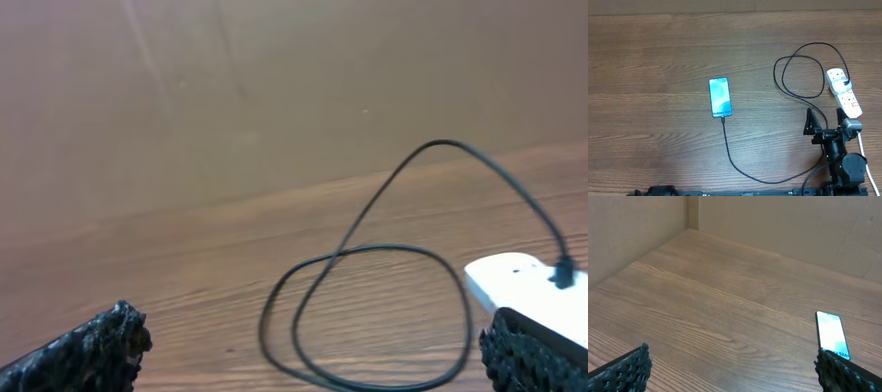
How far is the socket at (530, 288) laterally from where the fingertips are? I'd say 6.0 in right.
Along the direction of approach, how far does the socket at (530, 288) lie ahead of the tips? About 5.3 in, forward only.
